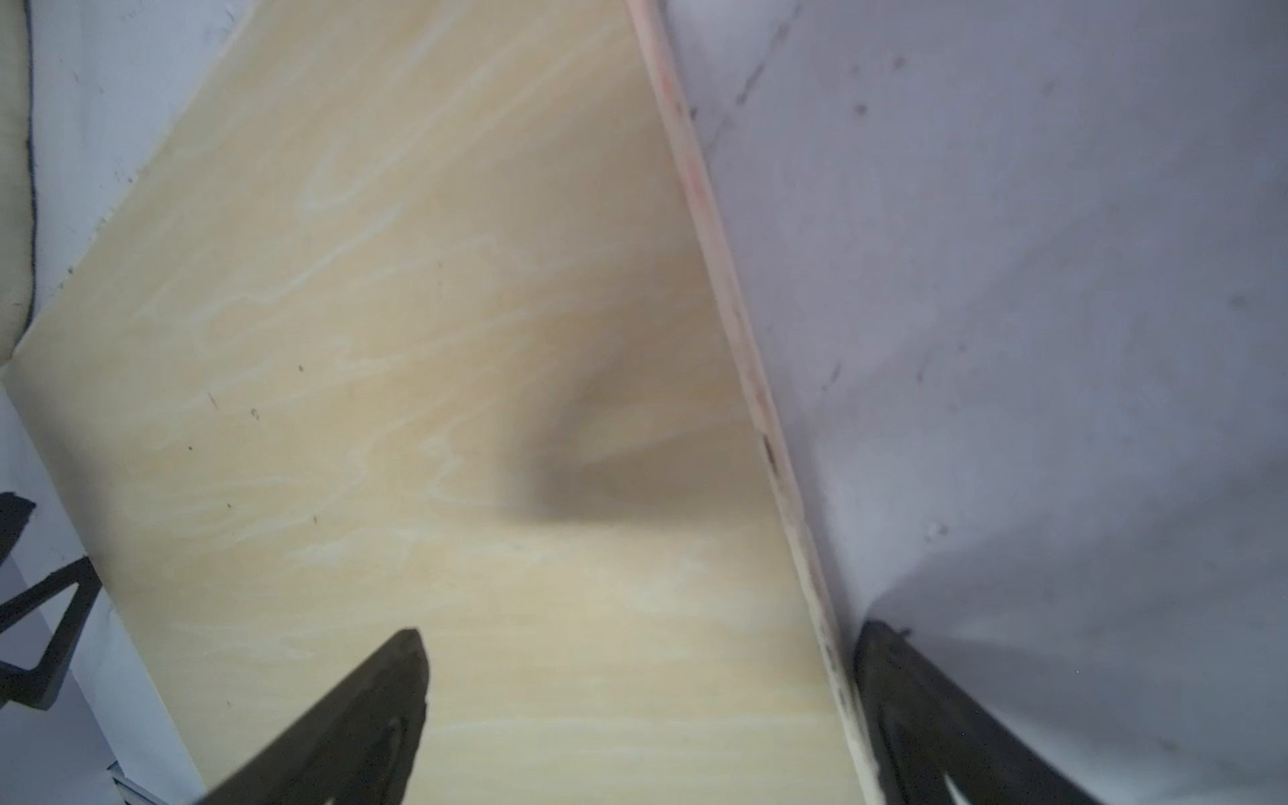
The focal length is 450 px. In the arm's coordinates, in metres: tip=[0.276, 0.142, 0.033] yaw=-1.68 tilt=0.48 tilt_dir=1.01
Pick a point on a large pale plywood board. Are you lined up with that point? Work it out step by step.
Large pale plywood board: at (373, 378)
Spot straight below the gripper: (669, 597)
Error right in the image ≈ -0.092 m
Error up in the image ≈ 0.043 m
Image right, in the arm's axes = (cos(yaw), sin(yaw)) = (cos(-1.68), sin(-1.68)) = (-0.109, -0.994)
Image up, in the arm's axes = (-sin(yaw), cos(yaw)) = (0.994, -0.109)
Move = error right × image right + error up × image up = -0.092 × (-0.109, -0.994) + 0.043 × (0.994, -0.109) = (0.053, 0.087) m
New position = tip + move = (0.276, 0.142) + (0.053, 0.087) = (0.329, 0.229) m
Distance to move = √(0.053² + 0.087²) = 0.102 m
Lined up (within 0.02 m)? 0.102 ≥ 0.02, so no
